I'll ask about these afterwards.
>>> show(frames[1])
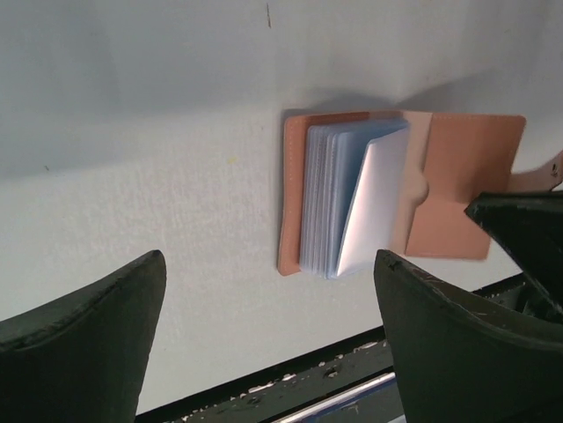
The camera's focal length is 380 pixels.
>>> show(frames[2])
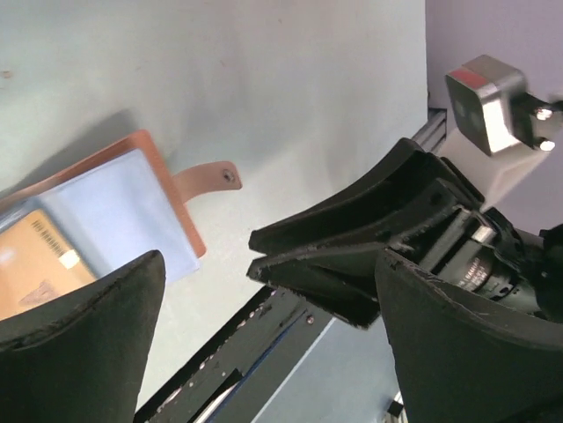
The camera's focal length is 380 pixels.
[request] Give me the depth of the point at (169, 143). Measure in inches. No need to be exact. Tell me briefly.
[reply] Somewhere near 10 inches.
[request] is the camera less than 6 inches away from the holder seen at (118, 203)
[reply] no
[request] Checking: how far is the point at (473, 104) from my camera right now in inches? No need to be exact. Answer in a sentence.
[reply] The depth is 7 inches.
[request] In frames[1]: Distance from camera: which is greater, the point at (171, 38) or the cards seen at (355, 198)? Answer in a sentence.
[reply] The cards seen at (355, 198) lie farther out.
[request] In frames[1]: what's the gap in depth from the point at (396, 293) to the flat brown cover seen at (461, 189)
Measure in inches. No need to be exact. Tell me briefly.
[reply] 5 inches behind.
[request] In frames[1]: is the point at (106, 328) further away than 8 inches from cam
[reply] no
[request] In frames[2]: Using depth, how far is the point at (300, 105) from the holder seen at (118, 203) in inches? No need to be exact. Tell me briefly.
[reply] Approximately 8 inches.
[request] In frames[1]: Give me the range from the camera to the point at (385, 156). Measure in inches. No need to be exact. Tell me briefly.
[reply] 9 inches or so.
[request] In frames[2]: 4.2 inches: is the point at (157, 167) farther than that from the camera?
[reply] yes
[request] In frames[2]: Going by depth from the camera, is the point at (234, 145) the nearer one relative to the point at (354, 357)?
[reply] yes
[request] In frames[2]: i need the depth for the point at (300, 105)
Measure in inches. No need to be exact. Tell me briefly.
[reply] Somewhere near 14 inches.
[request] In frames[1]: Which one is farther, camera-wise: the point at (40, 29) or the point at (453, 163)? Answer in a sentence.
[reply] That would be the point at (453, 163).
